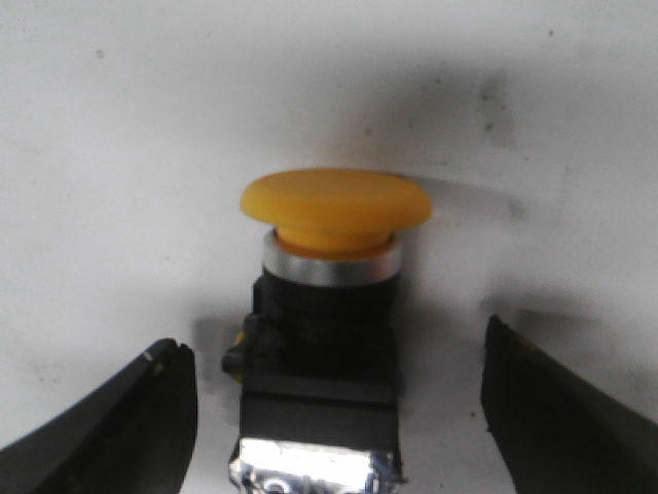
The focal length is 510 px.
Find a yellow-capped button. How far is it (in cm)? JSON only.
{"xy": [327, 211], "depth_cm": 9.1}
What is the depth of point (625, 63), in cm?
11.2
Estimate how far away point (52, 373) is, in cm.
13.9
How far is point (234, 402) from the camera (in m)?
0.138
